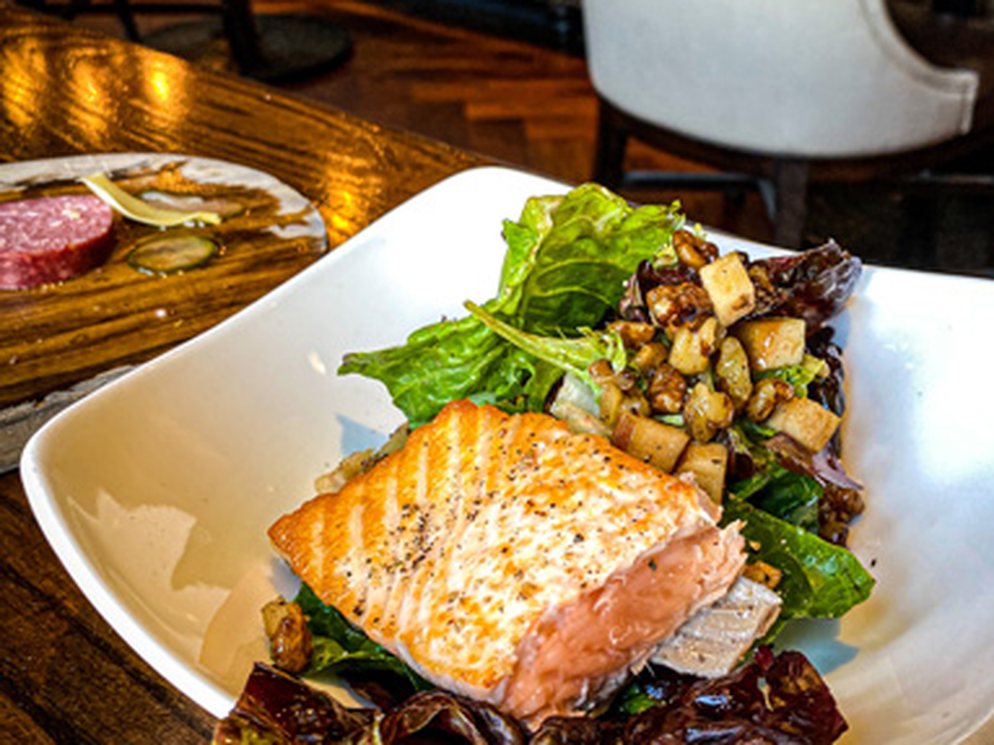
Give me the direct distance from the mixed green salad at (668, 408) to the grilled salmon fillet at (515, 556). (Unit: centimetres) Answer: Approximately 8.2cm.
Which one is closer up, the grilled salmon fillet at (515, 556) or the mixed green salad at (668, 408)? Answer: The grilled salmon fillet.
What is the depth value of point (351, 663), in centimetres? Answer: Approximately 42.8cm.
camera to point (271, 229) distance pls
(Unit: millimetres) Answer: Approximately 643mm.
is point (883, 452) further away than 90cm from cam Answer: No.
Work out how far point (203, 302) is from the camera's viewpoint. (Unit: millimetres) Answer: Approximately 595mm.
